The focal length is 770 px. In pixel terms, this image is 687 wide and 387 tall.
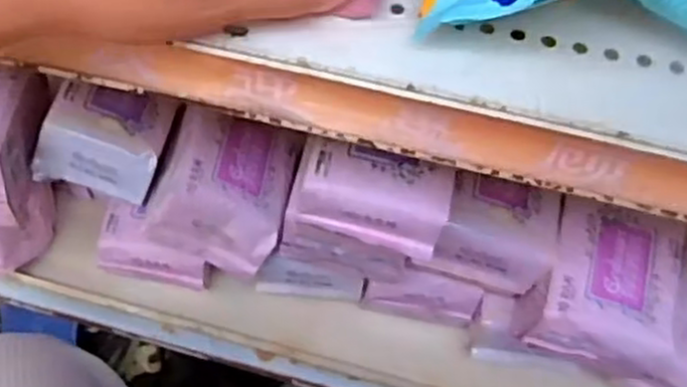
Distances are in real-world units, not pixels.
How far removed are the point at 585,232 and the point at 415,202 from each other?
13.1 cm

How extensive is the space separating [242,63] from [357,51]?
0.05 metres

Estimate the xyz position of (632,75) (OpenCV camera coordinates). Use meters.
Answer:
(0.114, -0.047, 0.319)

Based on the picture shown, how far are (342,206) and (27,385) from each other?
0.812ft

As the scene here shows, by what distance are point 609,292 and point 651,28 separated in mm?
187

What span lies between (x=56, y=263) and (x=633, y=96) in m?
0.43

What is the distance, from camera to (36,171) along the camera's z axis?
1.610 feet

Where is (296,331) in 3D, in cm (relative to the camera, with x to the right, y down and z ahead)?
(-3.6, 10.3, 57.1)

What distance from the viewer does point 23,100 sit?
0.47m

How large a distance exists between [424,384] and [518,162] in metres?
0.29

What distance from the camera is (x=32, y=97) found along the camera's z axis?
478 millimetres

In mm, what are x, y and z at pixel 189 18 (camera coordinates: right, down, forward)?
(-58, -65, 286)

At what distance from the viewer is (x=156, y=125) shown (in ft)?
1.63

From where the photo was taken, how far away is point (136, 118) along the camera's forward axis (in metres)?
0.49

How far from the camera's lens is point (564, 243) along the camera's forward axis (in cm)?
46.9

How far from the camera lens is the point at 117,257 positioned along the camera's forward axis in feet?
1.72

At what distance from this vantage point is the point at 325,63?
12.04 inches

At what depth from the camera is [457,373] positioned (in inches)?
22.09
